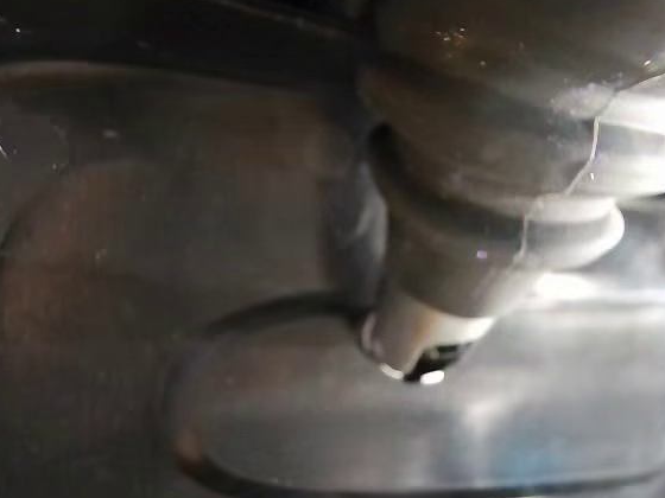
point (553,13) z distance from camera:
69 millimeters
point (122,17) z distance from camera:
109 millimeters
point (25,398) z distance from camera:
119 millimeters
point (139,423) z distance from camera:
128 millimeters
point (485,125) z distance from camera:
72 millimeters
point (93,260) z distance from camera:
122 millimeters
